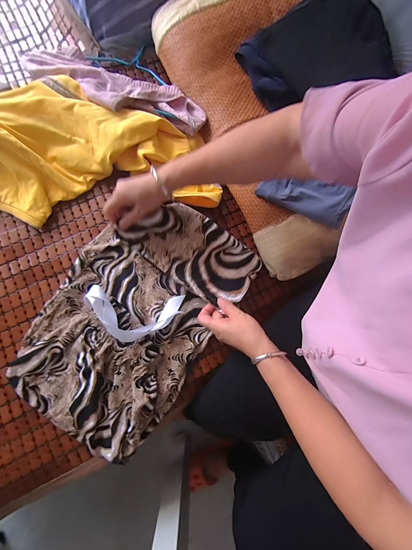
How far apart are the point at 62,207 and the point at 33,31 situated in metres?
0.449

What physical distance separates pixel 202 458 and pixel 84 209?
0.821m

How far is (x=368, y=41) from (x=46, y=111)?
595 millimetres

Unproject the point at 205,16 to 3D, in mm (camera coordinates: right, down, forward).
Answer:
(-2, -520, 454)

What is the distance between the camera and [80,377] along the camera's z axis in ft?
1.221

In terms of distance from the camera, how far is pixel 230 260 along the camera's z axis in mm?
456

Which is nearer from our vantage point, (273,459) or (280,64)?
(280,64)

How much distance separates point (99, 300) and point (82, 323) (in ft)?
0.163

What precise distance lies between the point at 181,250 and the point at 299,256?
0.751ft

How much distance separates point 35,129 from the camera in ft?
1.402

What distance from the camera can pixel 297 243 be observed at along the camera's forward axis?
0.426 metres

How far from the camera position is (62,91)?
0.453 m

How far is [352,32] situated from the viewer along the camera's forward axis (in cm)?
38.7

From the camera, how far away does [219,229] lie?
469mm

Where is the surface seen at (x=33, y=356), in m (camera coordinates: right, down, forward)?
(-0.281, 0.133, 0.367)

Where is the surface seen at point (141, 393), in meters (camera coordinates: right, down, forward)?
(-0.105, 0.193, 0.368)

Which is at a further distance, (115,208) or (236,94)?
(236,94)

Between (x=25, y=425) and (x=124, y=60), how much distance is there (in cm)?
75.3

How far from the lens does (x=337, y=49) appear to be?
0.399 m

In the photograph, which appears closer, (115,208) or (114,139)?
(115,208)

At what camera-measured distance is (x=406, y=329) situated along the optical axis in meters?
0.196
